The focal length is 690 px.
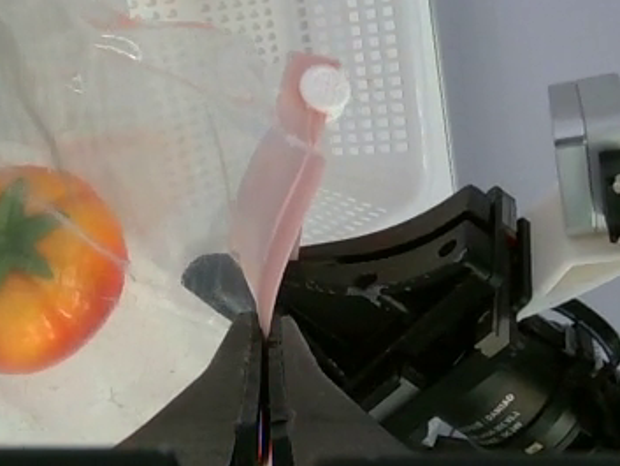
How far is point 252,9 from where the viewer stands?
0.53 metres

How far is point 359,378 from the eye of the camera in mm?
256

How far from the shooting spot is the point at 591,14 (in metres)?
0.71

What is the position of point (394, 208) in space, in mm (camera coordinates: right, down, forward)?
(65, -19, 539)

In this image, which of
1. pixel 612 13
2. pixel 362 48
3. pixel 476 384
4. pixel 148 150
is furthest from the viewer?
pixel 612 13

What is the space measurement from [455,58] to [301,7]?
313 millimetres

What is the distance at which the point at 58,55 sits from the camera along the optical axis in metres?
0.33

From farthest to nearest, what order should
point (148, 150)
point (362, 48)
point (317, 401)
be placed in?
point (362, 48), point (148, 150), point (317, 401)

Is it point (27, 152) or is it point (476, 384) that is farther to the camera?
point (27, 152)

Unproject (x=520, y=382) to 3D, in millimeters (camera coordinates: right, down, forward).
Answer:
(73, 52, 242)

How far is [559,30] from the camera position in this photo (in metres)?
0.73

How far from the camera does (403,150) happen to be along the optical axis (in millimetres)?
547

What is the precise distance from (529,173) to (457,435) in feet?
1.96

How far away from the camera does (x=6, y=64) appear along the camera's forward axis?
1.027ft

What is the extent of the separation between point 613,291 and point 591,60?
264 millimetres

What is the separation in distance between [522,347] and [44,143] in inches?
9.17

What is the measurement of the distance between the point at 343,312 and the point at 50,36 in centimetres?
19.8

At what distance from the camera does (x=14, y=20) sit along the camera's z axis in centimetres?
31.4

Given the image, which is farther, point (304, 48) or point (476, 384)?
point (304, 48)

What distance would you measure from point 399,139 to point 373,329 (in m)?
0.32

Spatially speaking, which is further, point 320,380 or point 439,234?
point 439,234

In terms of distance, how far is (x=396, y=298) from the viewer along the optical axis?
0.24 meters

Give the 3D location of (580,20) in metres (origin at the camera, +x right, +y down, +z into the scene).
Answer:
(0.278, -0.219, 0.716)
